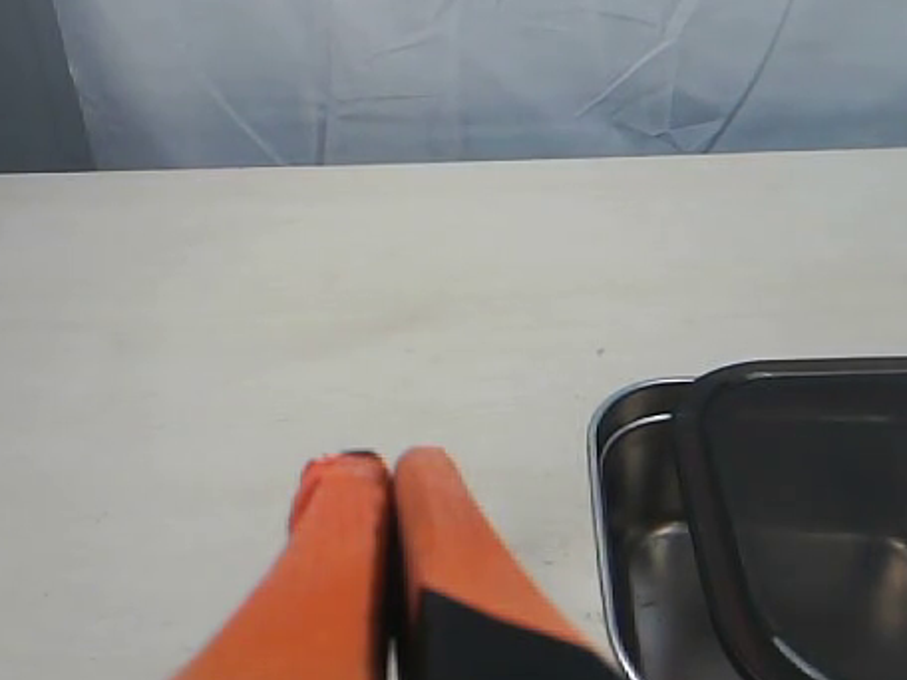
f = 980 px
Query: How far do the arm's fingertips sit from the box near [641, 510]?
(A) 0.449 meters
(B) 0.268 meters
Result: B
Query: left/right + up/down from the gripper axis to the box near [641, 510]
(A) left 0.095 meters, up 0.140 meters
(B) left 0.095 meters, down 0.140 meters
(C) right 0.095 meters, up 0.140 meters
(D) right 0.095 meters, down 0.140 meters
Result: D
